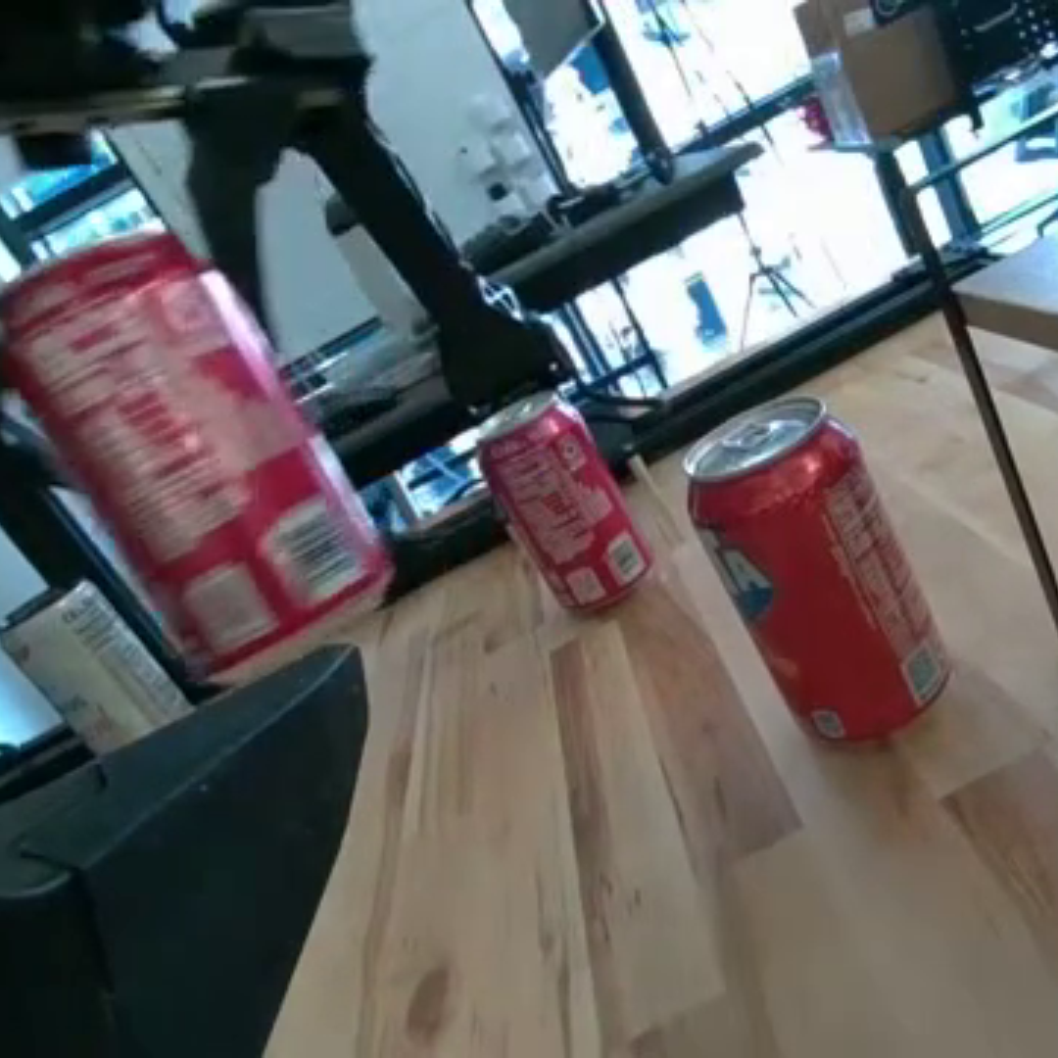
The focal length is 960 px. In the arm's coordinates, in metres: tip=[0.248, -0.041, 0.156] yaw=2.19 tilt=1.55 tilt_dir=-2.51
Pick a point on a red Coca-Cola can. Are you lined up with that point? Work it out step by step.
Red Coca-Cola can: at (786, 501)
Spot straight below the gripper: below the image
Offset right in the image: about 0.008 m
Offset up in the image: about 0.203 m
Image right, in the arm's axes = (cos(yaw), sin(yaw)) = (cos(2.19), sin(2.19)) = (-0.580, 0.814)
Image up, in the arm's axes = (-sin(yaw), cos(yaw)) = (-0.814, -0.580)
Move = offset right * image right + offset up * image up = 0.008 * (-0.580, 0.814) + 0.203 * (-0.814, -0.580) = (-0.170, -0.111) m
Target = tip + move = (0.248, -0.041) + (-0.170, -0.111) = (0.078, -0.152) m
Distance to move = sqrt((-0.170)^2 + (-0.111)^2) = 0.203 m
Lined up (within 0.02 m)? 0.203 >= 0.02, so no
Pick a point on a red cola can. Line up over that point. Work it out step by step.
Red cola can: at (139, 357)
Spot straight below the gripper: below the image
Offset right in the image: about -0.126 m
Offset up in the image: about 0.154 m
Image right, in the arm's axes = (cos(yaw), sin(yaw)) = (cos(2.19), sin(2.19)) = (-0.580, 0.814)
Image up, in the arm's axes = (-sin(yaw), cos(yaw)) = (-0.814, -0.580)
Move = offset right * image right + offset up * image up = -0.126 * (-0.580, 0.814) + 0.154 * (-0.814, -0.580) = (-0.052, -0.192) m
Target = tip + move = (0.248, -0.041) + (-0.052, -0.192) = (0.196, -0.233) m
Distance to move = sqrt((-0.052)^2 + (-0.192)^2) = 0.199 m
Lined up to begin with (within 0.02 m)? 0.199 >= 0.02, so no
